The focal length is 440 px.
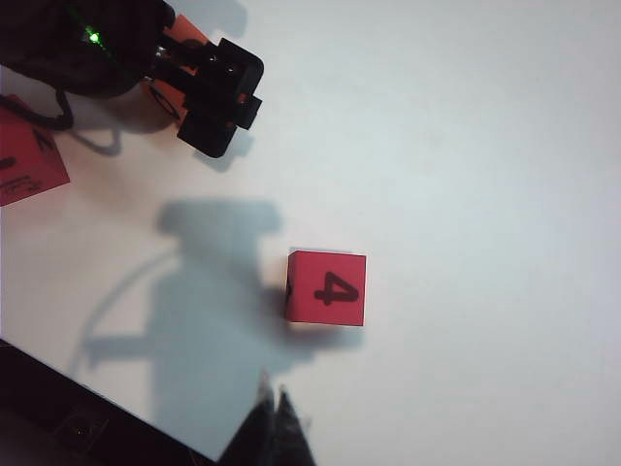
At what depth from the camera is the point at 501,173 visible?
400 mm

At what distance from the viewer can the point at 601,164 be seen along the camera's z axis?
421 mm

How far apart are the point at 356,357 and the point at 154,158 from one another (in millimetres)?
224

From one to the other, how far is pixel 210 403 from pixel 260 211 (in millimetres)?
151

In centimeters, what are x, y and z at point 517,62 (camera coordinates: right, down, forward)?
(19.1, -16.0, 42.0)

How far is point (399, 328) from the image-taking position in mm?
363

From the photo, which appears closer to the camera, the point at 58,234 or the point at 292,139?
the point at 58,234

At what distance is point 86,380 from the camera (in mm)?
317

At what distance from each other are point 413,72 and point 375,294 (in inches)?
7.96

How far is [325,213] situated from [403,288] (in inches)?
3.57

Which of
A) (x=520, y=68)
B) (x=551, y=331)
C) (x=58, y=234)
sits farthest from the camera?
(x=520, y=68)

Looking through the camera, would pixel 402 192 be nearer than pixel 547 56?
Yes

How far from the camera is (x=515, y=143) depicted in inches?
16.03

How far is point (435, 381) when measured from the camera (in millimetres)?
363

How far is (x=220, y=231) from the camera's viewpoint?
34.8cm

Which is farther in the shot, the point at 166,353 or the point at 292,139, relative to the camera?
the point at 292,139

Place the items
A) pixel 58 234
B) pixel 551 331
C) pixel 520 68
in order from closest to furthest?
pixel 58 234, pixel 551 331, pixel 520 68

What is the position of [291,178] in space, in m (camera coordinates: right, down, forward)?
(-0.020, -0.044, 0.365)

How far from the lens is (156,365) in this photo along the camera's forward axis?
0.326 metres

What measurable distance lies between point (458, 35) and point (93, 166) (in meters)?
0.338

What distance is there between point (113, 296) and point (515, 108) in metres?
0.382

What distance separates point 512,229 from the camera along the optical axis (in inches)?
15.53

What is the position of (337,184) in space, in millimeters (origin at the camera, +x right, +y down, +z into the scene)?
(18, -39, 371)
